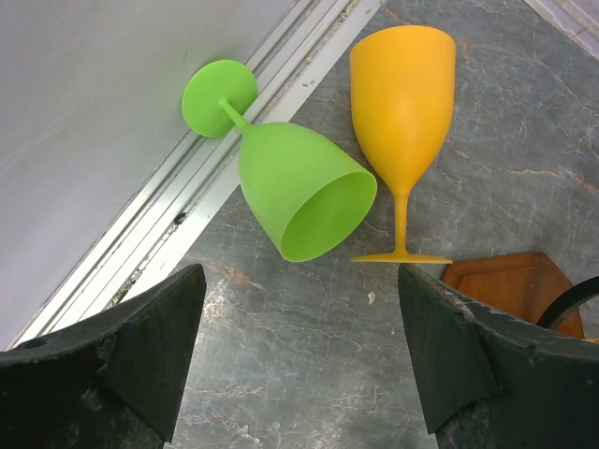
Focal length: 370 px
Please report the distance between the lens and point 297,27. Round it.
It's 0.37 meters away.
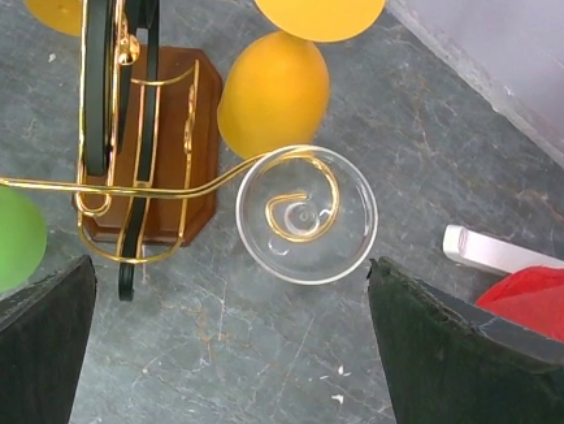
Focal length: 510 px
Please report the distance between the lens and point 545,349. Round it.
It's 0.09 meters away.
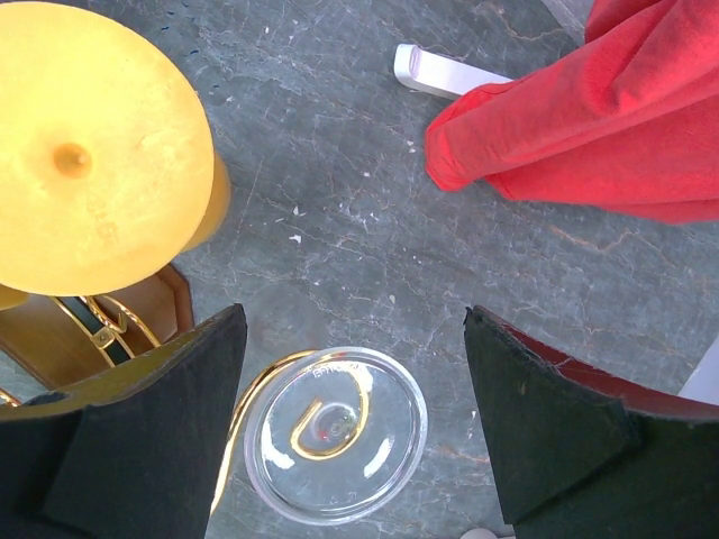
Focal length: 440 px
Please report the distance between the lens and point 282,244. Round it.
It's 0.40 meters away.
